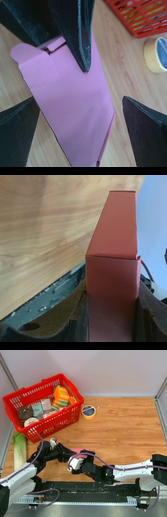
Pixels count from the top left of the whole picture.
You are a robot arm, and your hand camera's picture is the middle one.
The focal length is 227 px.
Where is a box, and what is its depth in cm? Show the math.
Pixel: (113, 266)
Opposite edges: (86, 282), (139, 282)
Size in pixels = 139 - 86 = 53 px
Real size: about 2.7 cm
Distance = focal length * real size / size in pixels = 227 * 2.7 / 53 = 11.6 cm
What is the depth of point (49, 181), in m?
0.225
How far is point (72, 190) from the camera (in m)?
0.283
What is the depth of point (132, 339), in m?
0.125
